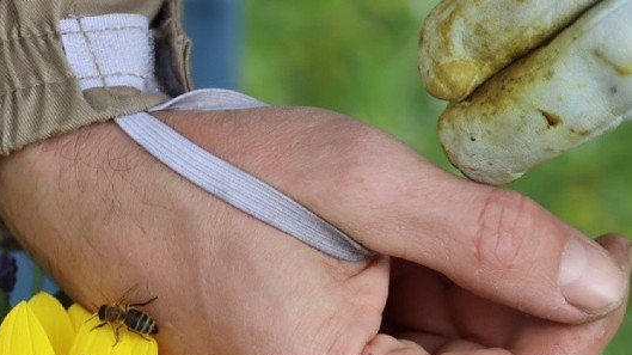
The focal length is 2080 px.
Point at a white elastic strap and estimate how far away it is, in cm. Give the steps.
Position in the image: (233, 176)
Edges: (133, 114), (360, 259)
Apparent span = sqrt((360 - 133)**2 + (259 - 114)**2) = 269 px
True span ~ 5.9 cm
Distance = focal length * true span / apparent span = 2080 * 5.9 / 269 = 45.6 cm
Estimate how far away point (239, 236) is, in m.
0.45
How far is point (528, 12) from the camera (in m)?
0.41
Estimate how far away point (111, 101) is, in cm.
47.7
